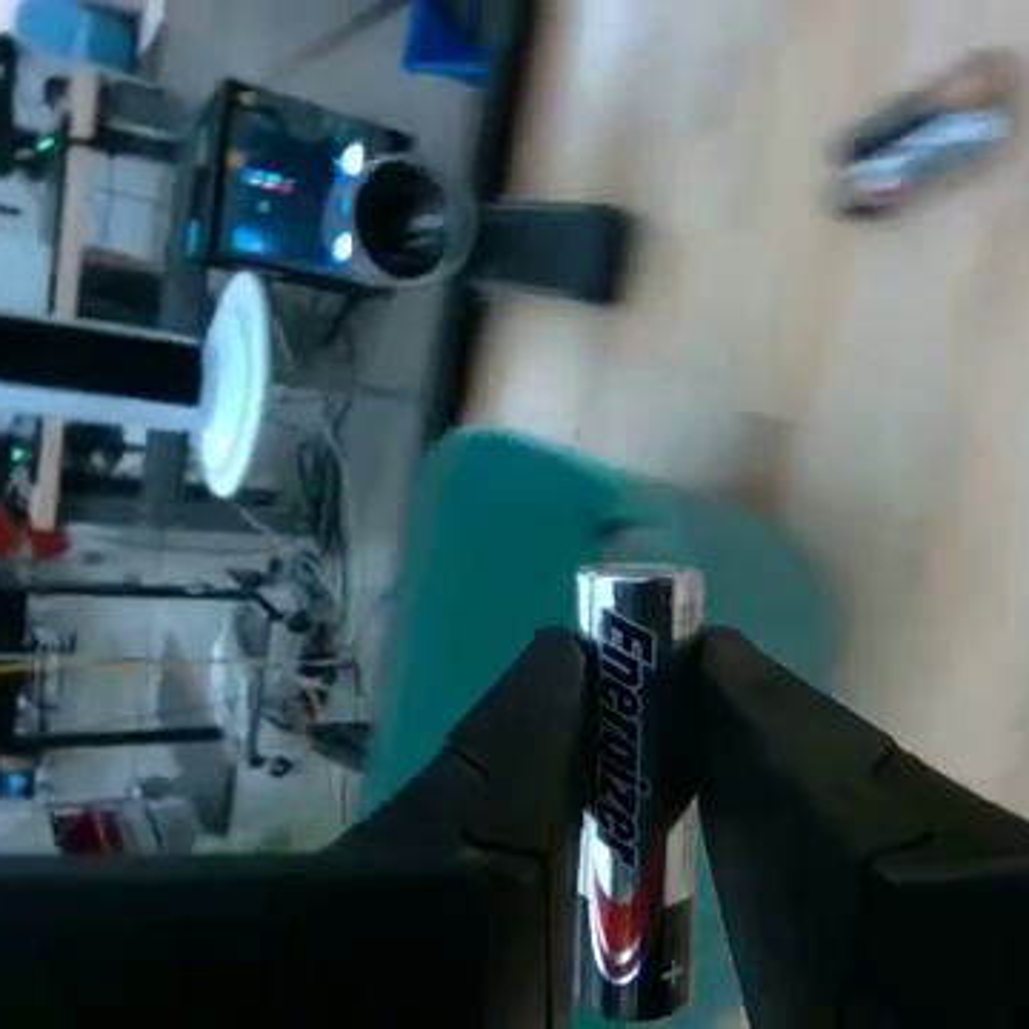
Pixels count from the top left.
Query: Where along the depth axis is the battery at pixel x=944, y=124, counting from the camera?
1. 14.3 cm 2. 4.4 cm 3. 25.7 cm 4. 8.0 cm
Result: 3. 25.7 cm
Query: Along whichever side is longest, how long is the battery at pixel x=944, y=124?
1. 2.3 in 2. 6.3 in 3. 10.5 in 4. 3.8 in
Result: 1. 2.3 in
